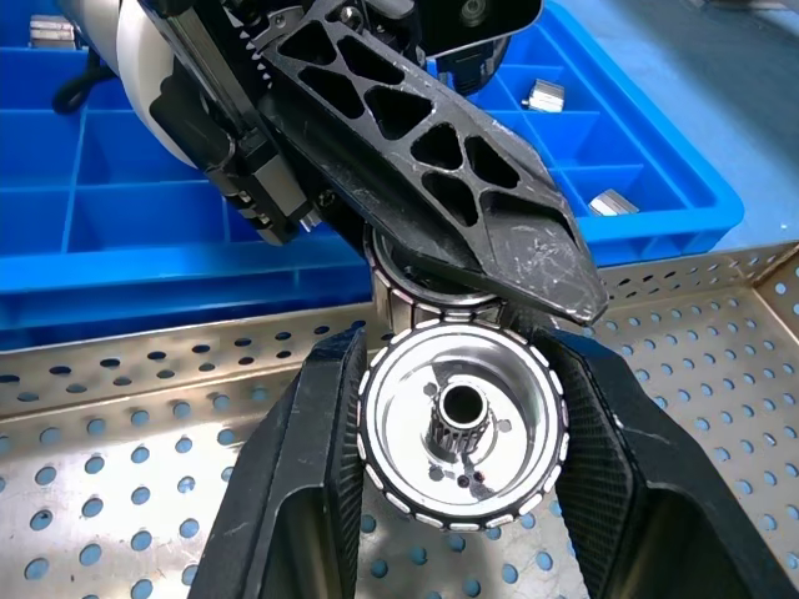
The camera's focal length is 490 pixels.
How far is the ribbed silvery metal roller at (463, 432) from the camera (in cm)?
7.5
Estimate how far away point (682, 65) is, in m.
0.443
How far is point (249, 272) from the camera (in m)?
0.151
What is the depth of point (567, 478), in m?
0.082
